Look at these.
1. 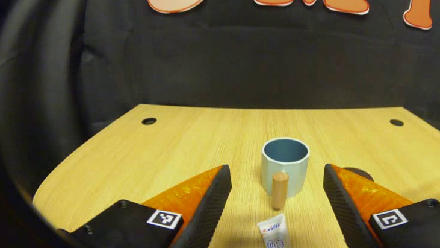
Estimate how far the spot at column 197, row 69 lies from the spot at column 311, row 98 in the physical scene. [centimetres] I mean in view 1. 44.1 cm
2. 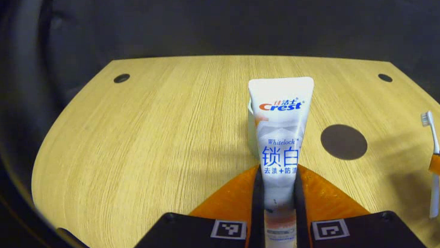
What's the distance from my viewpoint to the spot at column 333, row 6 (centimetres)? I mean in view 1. 41.4 cm
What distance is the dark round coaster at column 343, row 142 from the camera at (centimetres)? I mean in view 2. 26.5 cm
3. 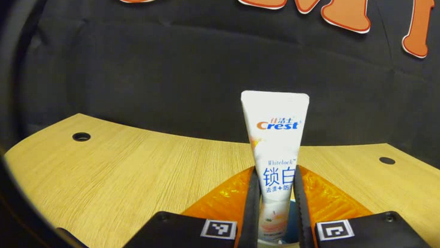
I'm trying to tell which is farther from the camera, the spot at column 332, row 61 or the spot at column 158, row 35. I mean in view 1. The spot at column 158, row 35
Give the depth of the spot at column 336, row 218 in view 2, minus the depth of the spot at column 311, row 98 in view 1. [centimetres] -56.4 cm
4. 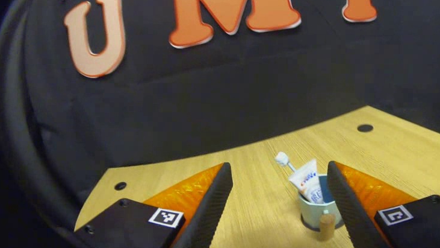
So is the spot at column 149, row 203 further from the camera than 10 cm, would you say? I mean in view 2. Yes
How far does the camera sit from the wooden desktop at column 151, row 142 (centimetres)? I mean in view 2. 30.8 cm
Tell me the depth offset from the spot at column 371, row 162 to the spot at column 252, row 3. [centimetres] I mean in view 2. 22.2 cm
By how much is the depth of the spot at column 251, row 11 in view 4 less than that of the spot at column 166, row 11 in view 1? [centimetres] 23.3 cm
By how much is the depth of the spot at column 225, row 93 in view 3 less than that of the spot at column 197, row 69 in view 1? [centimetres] 18.3 cm
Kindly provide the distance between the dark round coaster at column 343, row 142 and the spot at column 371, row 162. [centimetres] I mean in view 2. 6.2 cm
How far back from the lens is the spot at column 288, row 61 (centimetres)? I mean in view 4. 41.3 cm
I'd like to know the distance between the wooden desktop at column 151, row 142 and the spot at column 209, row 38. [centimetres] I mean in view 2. 42.4 cm
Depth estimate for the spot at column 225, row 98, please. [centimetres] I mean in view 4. 46.3 cm
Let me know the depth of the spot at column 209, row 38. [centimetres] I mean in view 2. 55.6 cm
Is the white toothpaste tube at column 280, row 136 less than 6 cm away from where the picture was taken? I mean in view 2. No
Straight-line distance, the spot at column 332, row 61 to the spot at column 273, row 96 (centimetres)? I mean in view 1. 25.8 cm
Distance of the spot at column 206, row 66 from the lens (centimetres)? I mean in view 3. 47.4 cm
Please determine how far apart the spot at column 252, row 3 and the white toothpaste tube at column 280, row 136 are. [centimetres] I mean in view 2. 52.0 cm
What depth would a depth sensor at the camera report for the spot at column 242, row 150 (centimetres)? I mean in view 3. 54.3 cm
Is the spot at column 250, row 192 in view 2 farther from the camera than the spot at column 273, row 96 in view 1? No
